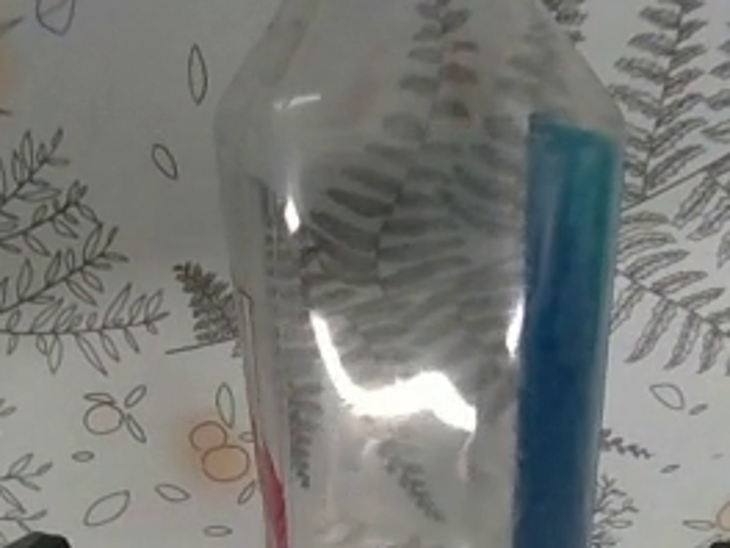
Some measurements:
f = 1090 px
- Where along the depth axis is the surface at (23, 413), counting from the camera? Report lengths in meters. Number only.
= 0.198
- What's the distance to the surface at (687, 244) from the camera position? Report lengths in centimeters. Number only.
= 20.2
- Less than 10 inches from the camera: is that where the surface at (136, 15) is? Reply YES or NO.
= YES
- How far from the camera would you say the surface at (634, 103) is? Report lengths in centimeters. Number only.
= 19.3
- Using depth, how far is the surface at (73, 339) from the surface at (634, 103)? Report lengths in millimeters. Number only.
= 107
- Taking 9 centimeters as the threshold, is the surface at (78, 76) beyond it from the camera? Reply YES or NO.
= YES
